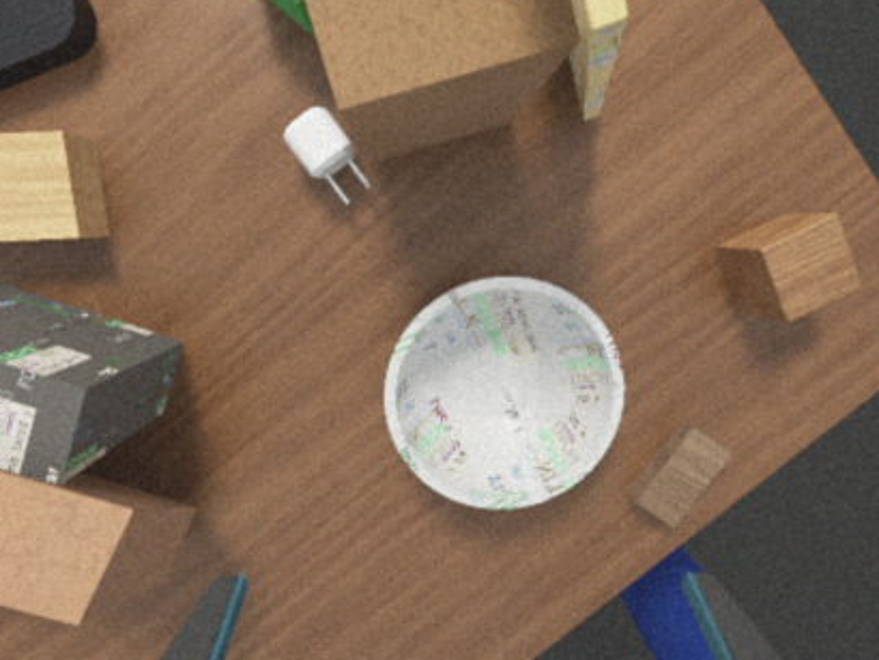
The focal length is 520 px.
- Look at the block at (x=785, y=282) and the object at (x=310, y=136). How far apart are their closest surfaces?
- 186 mm.
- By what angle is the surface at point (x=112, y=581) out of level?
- 90 degrees.
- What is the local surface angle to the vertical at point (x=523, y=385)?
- 89 degrees.
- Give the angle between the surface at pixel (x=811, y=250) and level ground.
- 0 degrees.
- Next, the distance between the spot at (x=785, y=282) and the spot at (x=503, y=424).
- 154 mm.
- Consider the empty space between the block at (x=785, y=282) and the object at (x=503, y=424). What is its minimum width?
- 82 mm.
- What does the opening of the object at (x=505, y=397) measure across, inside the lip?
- 102 mm.
